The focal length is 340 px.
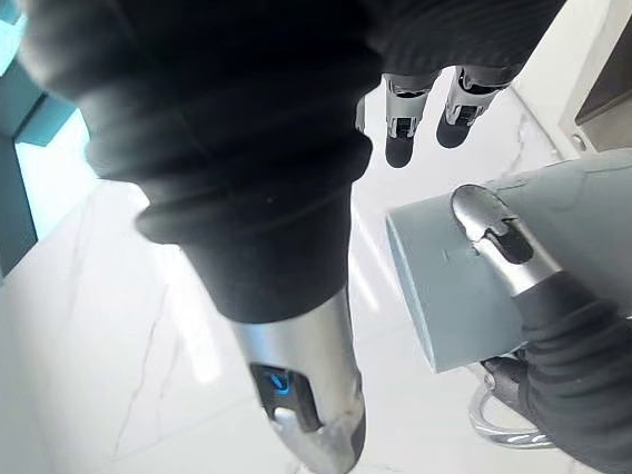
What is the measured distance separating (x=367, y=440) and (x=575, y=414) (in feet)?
1.982

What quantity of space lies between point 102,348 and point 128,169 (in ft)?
3.440

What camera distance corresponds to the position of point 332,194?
56 millimetres

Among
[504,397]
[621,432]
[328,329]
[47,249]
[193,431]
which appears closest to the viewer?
[328,329]

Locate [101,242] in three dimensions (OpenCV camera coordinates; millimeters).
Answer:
(-599, 15, 945)

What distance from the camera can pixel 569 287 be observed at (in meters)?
0.117

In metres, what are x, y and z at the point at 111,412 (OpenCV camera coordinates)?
(-0.525, 0.451, 0.858)

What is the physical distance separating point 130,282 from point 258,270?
963 millimetres

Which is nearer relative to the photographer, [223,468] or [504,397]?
[504,397]

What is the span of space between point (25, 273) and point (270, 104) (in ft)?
4.514

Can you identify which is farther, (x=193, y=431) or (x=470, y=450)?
(x=193, y=431)

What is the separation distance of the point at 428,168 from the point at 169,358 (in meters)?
0.720

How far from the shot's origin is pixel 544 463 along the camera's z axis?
53.6 cm

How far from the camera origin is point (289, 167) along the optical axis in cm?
5.0

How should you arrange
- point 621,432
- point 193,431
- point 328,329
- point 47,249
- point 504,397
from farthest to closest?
1. point 47,249
2. point 193,431
3. point 504,397
4. point 621,432
5. point 328,329

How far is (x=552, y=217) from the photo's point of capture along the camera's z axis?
0.141 m

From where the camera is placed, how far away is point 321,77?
49 millimetres

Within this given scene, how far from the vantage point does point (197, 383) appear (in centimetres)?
76.0

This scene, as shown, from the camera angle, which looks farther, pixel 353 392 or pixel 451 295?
pixel 451 295

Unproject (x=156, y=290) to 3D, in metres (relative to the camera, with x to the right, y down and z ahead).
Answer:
(-0.400, 0.136, 0.843)

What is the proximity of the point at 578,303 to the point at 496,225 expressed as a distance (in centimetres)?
3.7

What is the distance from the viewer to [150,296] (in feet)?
2.781

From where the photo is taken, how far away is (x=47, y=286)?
101.4cm
